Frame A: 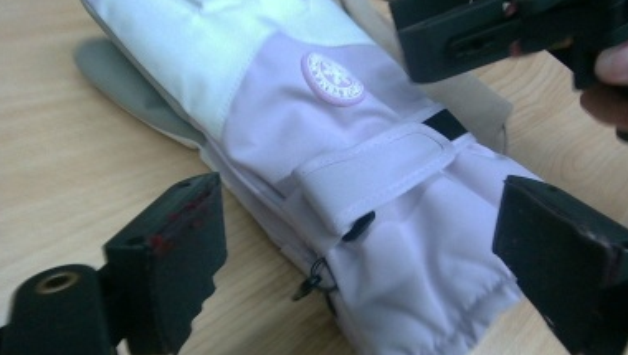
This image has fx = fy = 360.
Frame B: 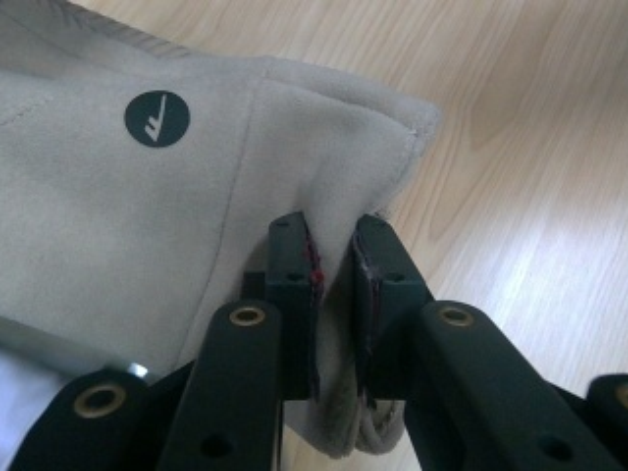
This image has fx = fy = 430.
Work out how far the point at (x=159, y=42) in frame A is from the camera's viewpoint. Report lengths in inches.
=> Maybe 6.3 inches.
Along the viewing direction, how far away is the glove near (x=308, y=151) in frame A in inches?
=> About 5.6 inches from the camera.
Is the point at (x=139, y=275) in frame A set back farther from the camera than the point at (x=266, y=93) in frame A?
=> no
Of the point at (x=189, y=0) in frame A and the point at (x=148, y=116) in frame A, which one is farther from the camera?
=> That would be the point at (x=148, y=116) in frame A.
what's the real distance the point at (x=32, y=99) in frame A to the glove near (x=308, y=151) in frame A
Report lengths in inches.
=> They're about 6.3 inches apart.
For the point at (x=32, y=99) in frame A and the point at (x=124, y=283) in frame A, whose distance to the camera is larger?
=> The point at (x=32, y=99) in frame A is further.
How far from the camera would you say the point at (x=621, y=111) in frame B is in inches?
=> I'd estimate 9.4 inches.
